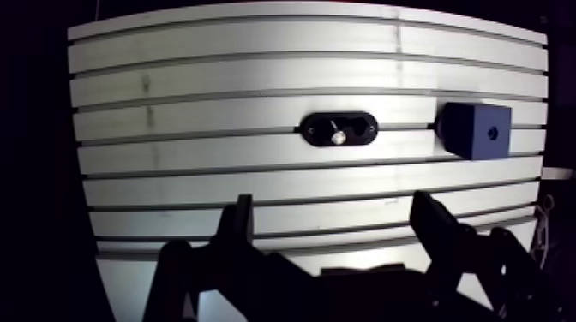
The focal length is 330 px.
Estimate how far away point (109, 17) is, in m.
0.39
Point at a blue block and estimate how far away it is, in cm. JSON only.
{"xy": [470, 128], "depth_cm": 38.3}
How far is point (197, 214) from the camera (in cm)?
45.2
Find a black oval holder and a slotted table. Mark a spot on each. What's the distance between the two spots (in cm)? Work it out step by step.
Black oval holder: pixel (360, 129), depth ≈ 42.2 cm
Slotted table: pixel (215, 103), depth ≈ 41.8 cm
Offset in the image plane ≈ 19.2 cm
Depth offset = 42.2 - 41.8 = 0.4 cm
Straight-line distance = √(offset in the image plane² + depth offset²) = √(19.2² + 0.4²) = 19.2 cm
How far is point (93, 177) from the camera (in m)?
0.44
